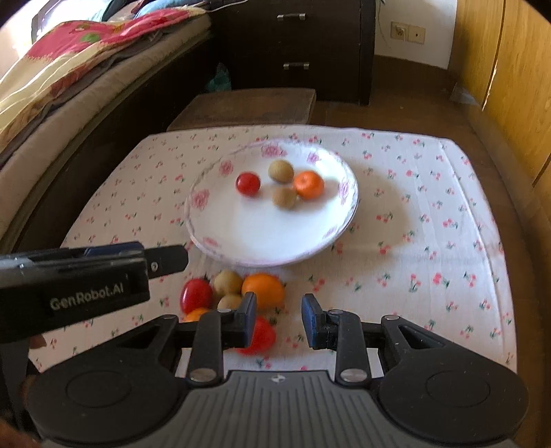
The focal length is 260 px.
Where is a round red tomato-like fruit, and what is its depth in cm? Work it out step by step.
Location: (247, 184)
Endpoints: (236, 180), (260, 186)
Size in the image = √((260 − 236)² + (186 − 180)²) = 25 px
Real size ≈ 2.8 cm
Distance = focal length × real size / size in the image = 260 × 2.8 / 25 = 29.1 cm
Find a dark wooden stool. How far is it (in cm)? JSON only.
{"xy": [249, 106], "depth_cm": 44.6}
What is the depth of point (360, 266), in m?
0.237
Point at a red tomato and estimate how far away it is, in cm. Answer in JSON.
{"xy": [262, 333], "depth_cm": 18.8}
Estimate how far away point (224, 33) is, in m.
0.687
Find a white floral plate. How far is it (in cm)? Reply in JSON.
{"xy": [238, 229], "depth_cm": 27.4}
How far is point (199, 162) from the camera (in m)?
0.370
